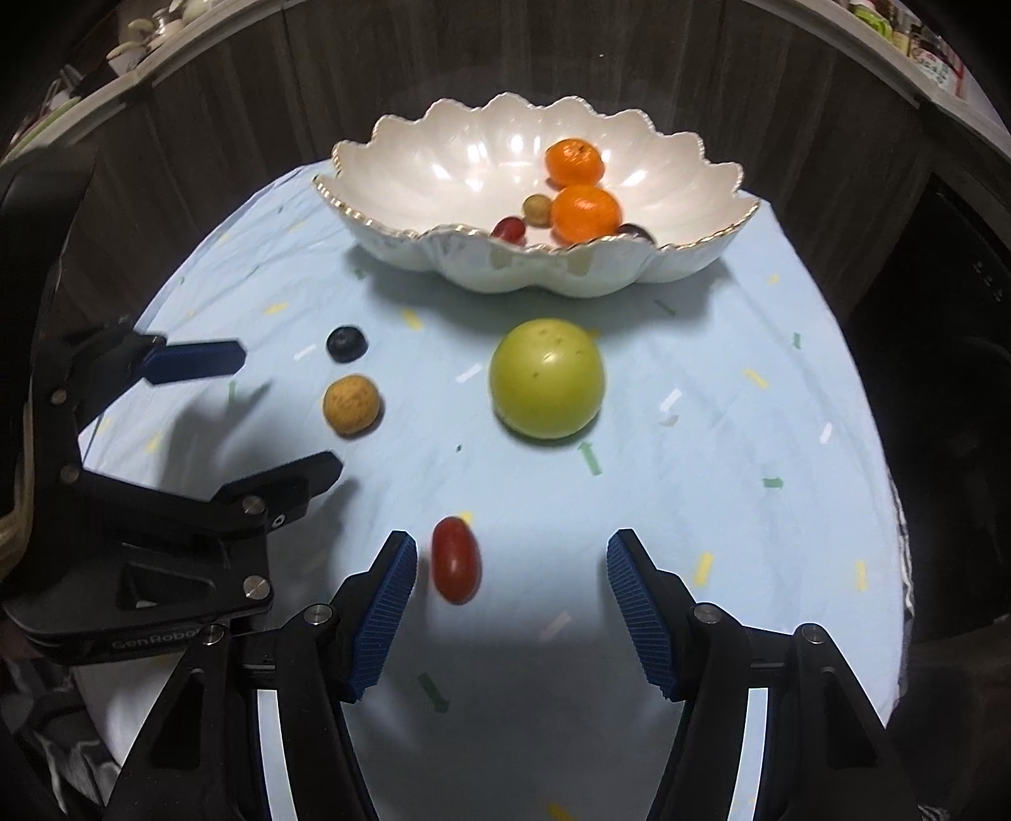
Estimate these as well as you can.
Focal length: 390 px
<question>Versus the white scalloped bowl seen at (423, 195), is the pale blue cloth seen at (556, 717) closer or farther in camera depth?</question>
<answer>closer</answer>
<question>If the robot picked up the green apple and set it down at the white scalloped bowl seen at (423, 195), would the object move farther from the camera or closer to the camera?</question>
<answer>farther</answer>
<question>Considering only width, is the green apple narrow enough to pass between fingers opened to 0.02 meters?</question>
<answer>no</answer>
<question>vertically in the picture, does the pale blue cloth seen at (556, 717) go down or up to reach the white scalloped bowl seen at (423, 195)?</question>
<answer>up</answer>
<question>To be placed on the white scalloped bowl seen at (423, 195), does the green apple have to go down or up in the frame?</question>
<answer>up</answer>
